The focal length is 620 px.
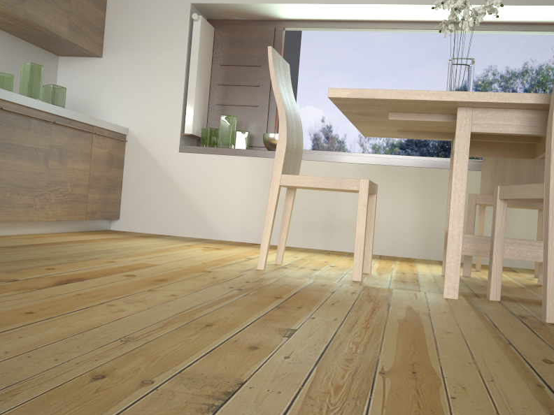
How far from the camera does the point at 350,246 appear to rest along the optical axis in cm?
444

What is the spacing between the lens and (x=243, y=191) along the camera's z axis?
4.60m

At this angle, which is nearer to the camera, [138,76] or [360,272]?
[360,272]

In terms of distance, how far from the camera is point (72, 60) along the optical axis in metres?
4.90

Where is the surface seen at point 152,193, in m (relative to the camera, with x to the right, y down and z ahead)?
(-0.96, -0.11, 4.75)

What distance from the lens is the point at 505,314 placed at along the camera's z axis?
205 cm

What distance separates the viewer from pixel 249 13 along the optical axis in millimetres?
4862

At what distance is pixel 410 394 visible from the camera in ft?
3.44

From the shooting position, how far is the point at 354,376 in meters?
1.13

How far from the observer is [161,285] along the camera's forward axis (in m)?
2.07

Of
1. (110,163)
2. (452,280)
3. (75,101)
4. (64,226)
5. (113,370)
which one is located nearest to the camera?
(113,370)

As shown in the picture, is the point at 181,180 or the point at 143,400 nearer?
the point at 143,400

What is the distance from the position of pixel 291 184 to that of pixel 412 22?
2.59 metres

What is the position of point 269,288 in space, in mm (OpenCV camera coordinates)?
(-26, 288, 2200)

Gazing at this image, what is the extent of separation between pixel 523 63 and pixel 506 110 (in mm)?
2635

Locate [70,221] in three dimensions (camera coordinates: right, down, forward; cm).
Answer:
(-141, 9, 423)

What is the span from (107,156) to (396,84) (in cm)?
226

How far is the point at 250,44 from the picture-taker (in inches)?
196

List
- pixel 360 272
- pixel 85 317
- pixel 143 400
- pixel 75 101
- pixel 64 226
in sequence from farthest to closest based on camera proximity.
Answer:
pixel 75 101 → pixel 64 226 → pixel 360 272 → pixel 85 317 → pixel 143 400

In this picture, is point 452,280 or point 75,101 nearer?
point 452,280

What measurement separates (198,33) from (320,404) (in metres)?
4.16

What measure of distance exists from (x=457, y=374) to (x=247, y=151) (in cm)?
352

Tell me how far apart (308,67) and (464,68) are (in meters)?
2.35
